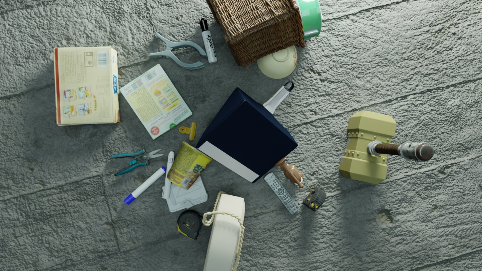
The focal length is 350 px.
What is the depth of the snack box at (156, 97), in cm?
96.3
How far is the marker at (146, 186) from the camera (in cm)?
96.6
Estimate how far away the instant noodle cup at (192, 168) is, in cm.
92.9
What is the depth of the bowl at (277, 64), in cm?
95.8
